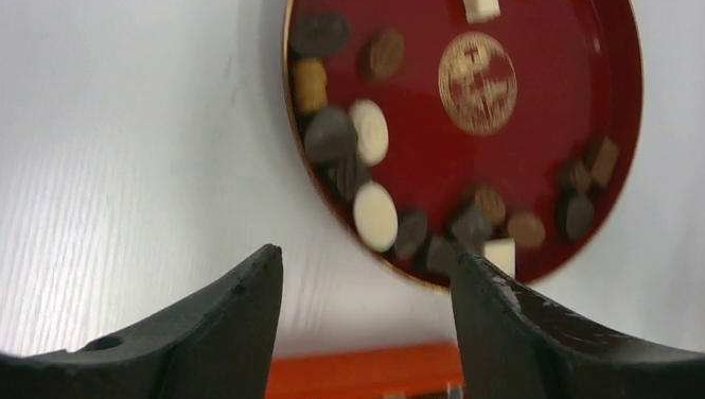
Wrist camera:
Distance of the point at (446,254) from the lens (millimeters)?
Around 306 millimeters.
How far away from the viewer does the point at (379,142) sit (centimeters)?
29 centimeters from the camera.
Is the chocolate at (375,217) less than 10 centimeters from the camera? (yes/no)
no
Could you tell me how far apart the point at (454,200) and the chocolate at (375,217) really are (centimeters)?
roughly 7 centimeters
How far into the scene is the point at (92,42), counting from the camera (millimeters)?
Depth: 237 millimeters.
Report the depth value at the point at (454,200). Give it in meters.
Approximately 0.32 meters.
